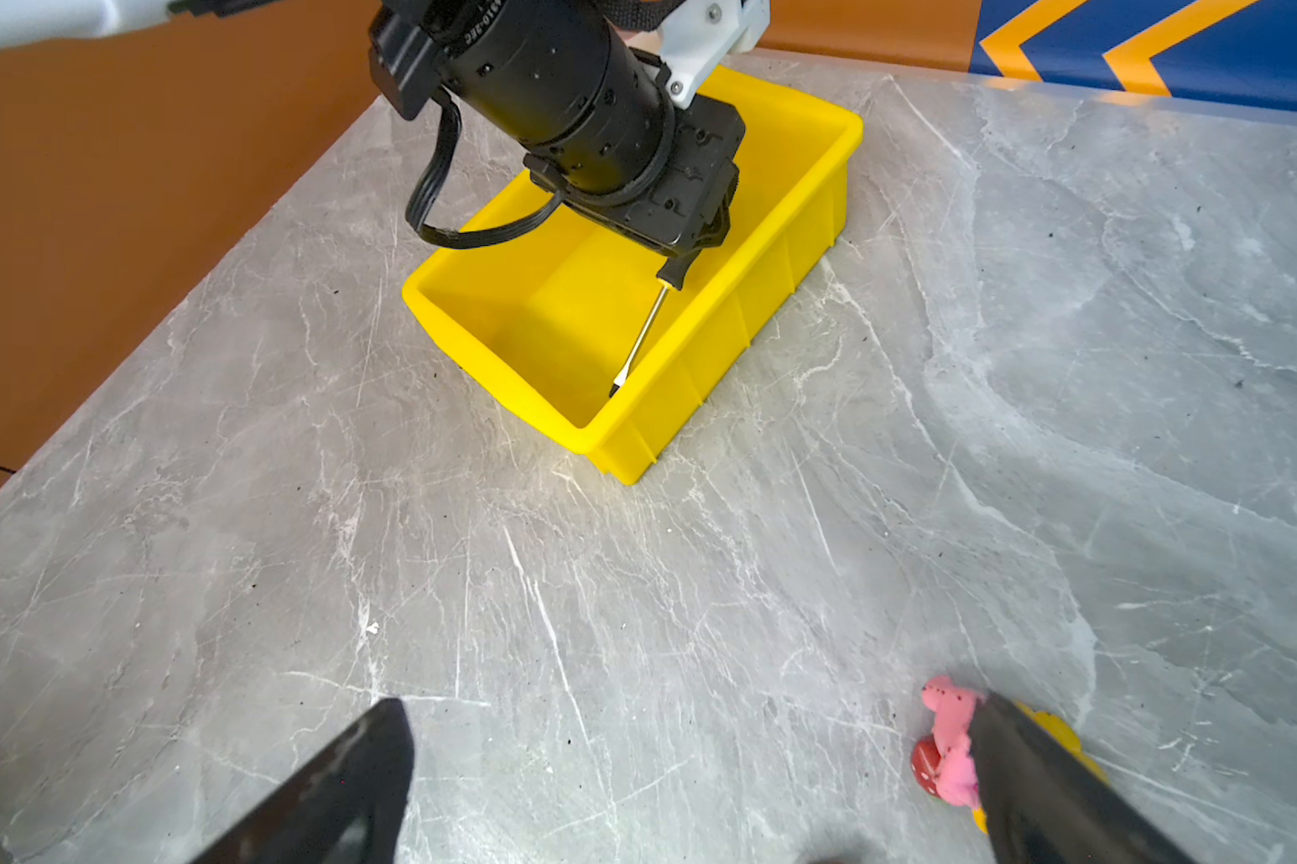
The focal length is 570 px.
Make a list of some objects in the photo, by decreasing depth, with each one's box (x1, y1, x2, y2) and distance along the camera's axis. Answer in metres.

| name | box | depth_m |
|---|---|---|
| yellow plastic bin | [404, 69, 863, 484] | 0.405 |
| pink toy figurine | [912, 675, 983, 809] | 0.207 |

